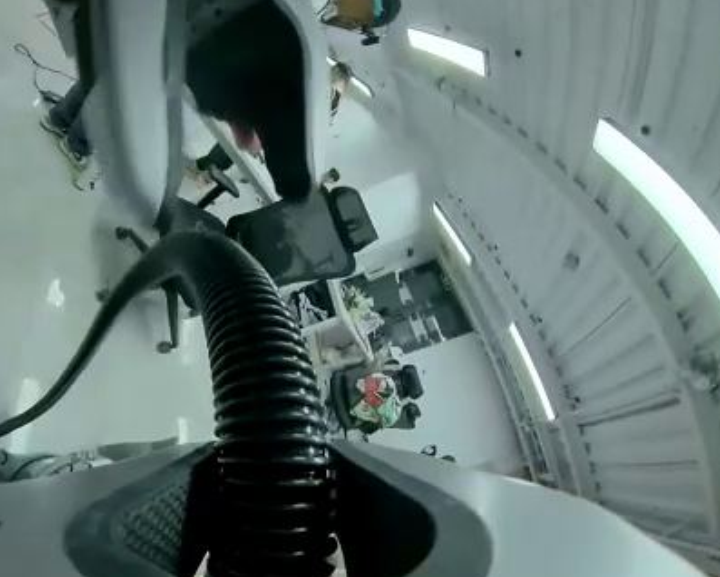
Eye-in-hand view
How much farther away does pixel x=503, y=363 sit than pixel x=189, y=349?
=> approximately 3.53 m
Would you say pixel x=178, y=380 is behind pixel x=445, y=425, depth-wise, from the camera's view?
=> no
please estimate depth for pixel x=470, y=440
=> approximately 4.61 m
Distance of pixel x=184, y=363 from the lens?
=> approximately 1.24 m
